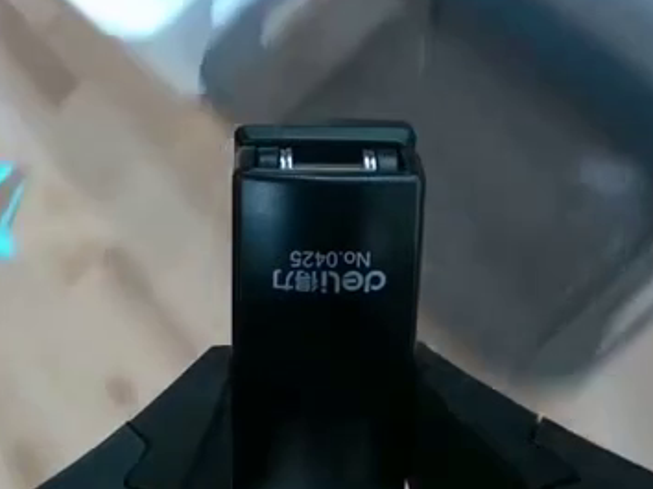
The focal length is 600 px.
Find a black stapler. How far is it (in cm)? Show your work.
Pixel: (325, 316)
Opposite edges: (231, 365), (414, 367)
Apparent size = √((414 - 231)² + (367 - 365)²) = 183 px
Physical size ≈ 2.7 cm
Distance from the camera = focal length × physical size / apparent size = 600 × 2.7 / 183 = 8.9 cm
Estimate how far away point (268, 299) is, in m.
0.087
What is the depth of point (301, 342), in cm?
8.8
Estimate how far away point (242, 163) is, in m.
0.088
